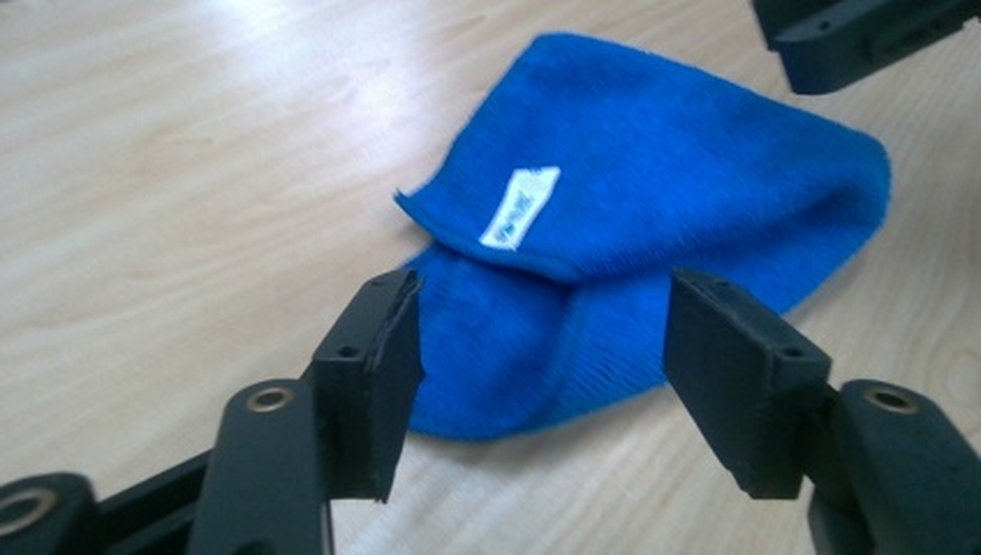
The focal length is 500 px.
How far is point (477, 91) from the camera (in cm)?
25.3
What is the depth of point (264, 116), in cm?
23.2
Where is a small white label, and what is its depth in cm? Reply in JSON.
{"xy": [533, 181], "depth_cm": 18.4}
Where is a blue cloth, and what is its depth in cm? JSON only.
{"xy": [542, 341], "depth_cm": 15.4}
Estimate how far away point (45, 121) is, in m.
0.223
